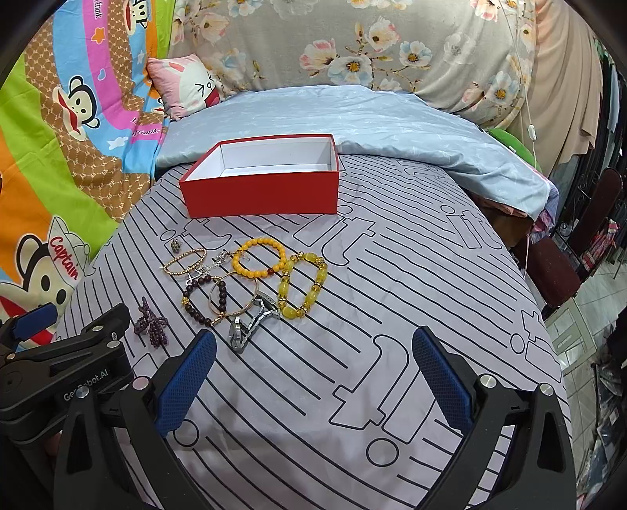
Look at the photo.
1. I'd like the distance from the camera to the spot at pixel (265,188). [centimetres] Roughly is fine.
31 cm
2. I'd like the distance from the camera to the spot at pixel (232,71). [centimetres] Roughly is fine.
89 cm
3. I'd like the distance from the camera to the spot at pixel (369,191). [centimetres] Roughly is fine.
38 cm
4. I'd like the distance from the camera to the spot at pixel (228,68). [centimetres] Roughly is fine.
87 cm
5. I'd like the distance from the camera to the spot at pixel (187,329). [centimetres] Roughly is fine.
22 cm
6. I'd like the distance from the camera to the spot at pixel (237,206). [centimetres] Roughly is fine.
33 cm
